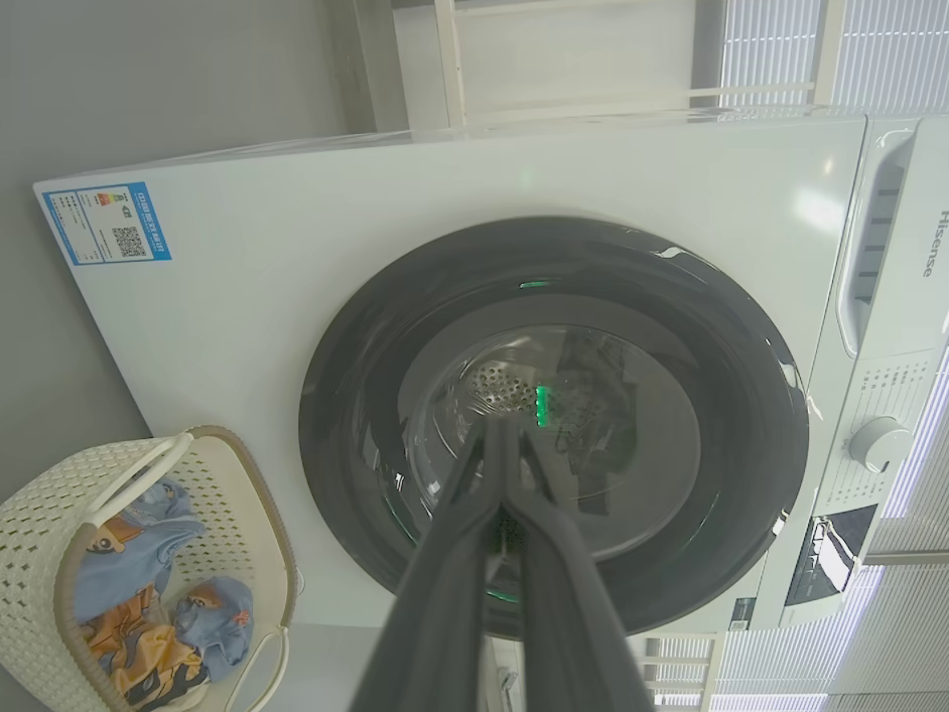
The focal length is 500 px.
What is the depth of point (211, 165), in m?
0.400
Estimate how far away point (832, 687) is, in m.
2.435
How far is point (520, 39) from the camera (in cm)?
125.4
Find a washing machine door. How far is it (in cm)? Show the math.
Location: (355, 390)
Edge pixels: (305, 375), (803, 457)
Apparent size = √((803 − 305)² + (457 − 375)²) = 505 px
Actual size ≈ 45.7 cm
Depth = focal length × actual size / apparent size = 500 × 45.7 / 505 = 45.2 cm
